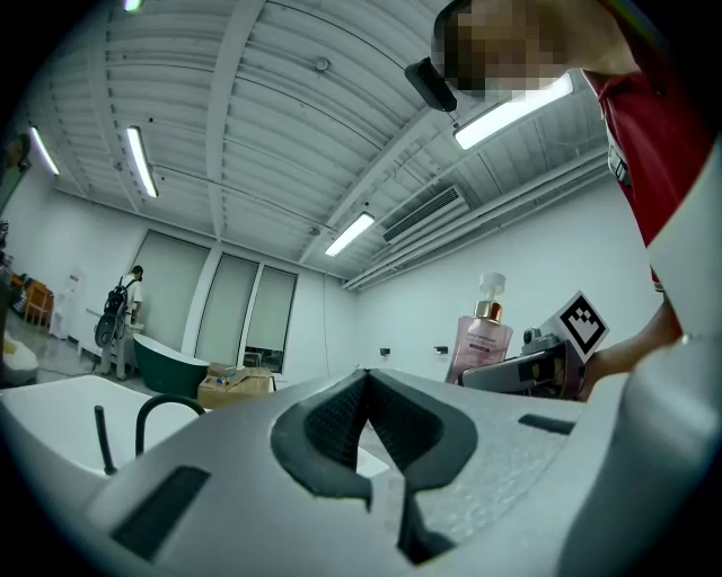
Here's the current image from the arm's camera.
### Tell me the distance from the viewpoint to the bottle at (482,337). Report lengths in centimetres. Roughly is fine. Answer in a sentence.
In this image, the depth of the bottle at (482,337) is roughly 17 centimetres.

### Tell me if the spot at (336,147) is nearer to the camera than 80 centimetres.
No

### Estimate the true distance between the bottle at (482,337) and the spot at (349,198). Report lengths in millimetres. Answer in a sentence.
The segment joining the bottle at (482,337) and the spot at (349,198) has a length of 2199 millimetres.

